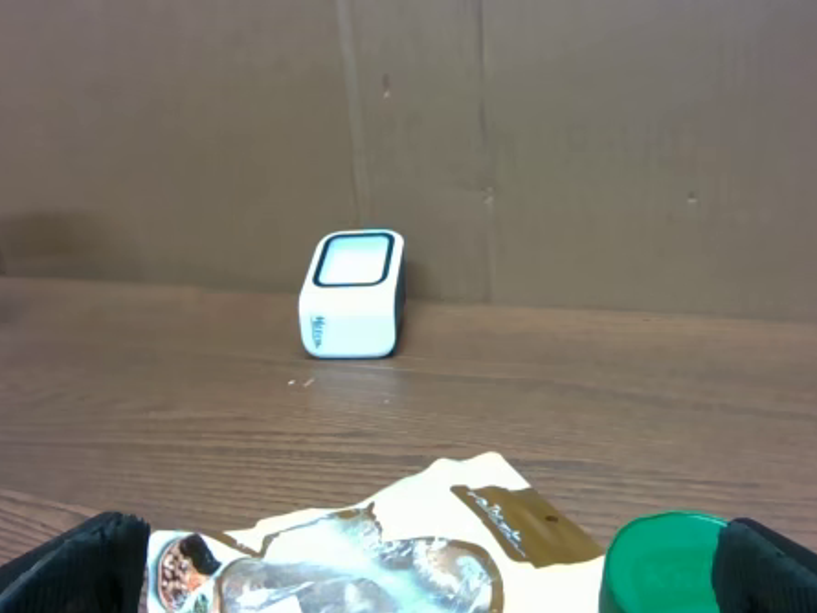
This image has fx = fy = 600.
Across and up/down, how far is the green-lidded jar @ (660, 606) from where the TCP is pointing?
Options: 8cm to the left / 10cm down | 8cm to the right / 10cm up | 8cm to the right / 10cm down | 8cm to the left / 10cm up
8cm to the right / 10cm down
For this image, determine the depth of the green-lidded jar @ (660, 606).
Options: 20cm | 14cm | 9cm
20cm
